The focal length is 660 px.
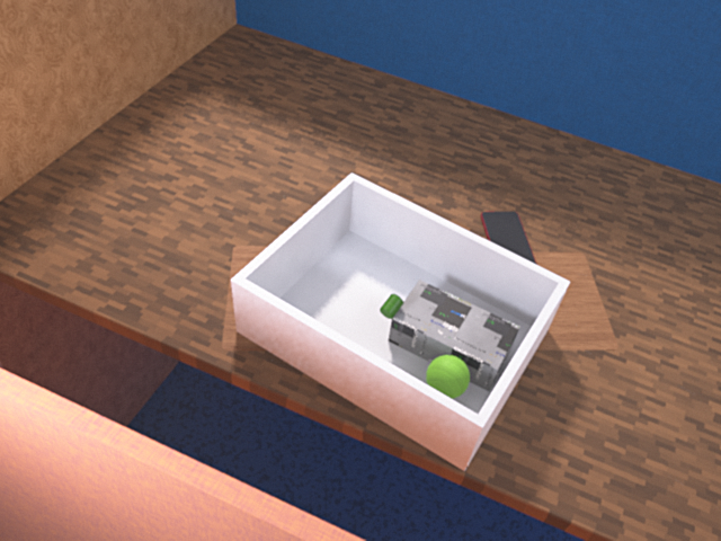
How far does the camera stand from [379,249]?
3.824 feet

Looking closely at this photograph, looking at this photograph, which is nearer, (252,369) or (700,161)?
(252,369)

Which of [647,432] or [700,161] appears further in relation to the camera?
[700,161]

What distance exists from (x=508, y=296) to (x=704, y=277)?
0.410 m

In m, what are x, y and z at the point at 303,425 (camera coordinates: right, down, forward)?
(-0.164, 0.448, 1.932)

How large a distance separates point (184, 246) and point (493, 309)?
533 mm

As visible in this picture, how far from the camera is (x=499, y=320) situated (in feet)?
3.282

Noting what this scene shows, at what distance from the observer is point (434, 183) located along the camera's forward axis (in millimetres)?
1304

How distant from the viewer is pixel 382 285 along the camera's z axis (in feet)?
3.640

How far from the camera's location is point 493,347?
3.167 feet

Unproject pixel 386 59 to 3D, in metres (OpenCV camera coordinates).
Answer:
(0.062, -0.490, 1.535)

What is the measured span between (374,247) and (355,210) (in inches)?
2.92

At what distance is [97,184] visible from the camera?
4.032ft

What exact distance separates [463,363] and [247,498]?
0.466 metres

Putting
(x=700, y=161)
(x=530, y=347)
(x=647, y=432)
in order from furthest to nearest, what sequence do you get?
(x=700, y=161), (x=647, y=432), (x=530, y=347)

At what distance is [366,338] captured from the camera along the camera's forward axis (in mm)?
1034

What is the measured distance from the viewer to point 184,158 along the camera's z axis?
1296 millimetres

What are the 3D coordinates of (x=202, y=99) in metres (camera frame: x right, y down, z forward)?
(-0.335, -0.362, 1.429)

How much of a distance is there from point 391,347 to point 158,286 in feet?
1.264

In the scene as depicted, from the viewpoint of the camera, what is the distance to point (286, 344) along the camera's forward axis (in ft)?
3.165

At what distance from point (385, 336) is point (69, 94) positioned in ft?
2.409

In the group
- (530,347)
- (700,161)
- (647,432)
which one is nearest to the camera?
(530,347)
